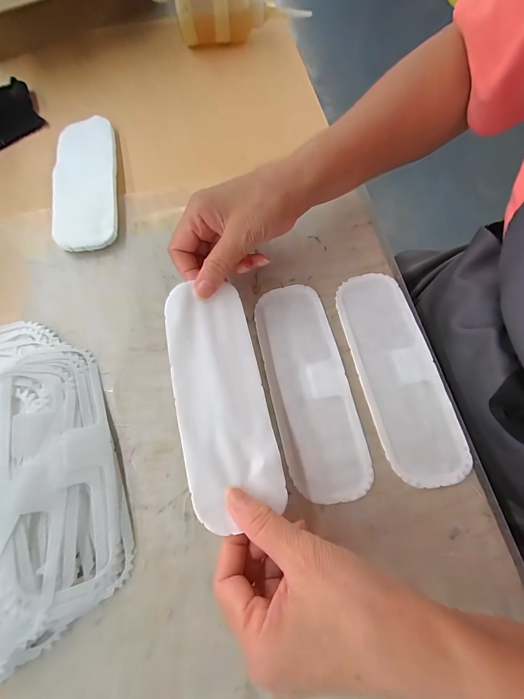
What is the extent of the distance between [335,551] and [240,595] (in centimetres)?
5.9

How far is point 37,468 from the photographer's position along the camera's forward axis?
0.709 ft

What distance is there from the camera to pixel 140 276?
30.8 cm

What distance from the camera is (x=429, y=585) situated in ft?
0.70

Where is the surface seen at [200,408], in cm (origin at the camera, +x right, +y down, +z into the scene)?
(-4.6, 4.4, 22.2)

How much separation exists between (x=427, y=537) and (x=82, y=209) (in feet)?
1.44

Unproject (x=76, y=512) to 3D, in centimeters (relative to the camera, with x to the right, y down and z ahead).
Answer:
(-13.7, 12.0, 22.0)

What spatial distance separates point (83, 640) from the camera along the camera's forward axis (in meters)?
0.21

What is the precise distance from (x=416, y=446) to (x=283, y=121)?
695 mm

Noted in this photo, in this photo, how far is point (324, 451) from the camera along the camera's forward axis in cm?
24.8

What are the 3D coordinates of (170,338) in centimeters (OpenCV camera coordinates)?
(-7.2, -0.8, 23.5)

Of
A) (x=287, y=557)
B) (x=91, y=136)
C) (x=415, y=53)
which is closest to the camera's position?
(x=287, y=557)

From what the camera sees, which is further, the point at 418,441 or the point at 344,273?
the point at 344,273

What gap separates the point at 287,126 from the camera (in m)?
0.66

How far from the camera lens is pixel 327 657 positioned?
142 mm

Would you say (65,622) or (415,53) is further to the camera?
(415,53)

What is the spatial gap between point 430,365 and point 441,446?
2.71 inches

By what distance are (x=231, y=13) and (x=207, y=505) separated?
566 millimetres

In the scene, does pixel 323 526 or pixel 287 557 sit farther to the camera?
pixel 323 526

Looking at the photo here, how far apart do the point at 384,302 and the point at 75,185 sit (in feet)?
1.16

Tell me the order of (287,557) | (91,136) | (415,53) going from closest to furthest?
(287,557), (415,53), (91,136)

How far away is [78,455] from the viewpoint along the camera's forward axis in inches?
9.12

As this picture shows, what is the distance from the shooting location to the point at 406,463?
0.24 meters
